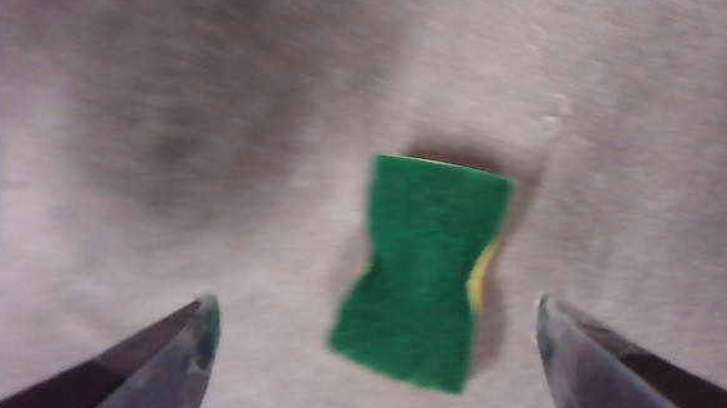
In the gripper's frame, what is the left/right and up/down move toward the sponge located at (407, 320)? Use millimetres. 13 millimetres to the right, 68 millimetres down
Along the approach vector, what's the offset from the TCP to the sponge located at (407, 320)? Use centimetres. 9.9 centimetres
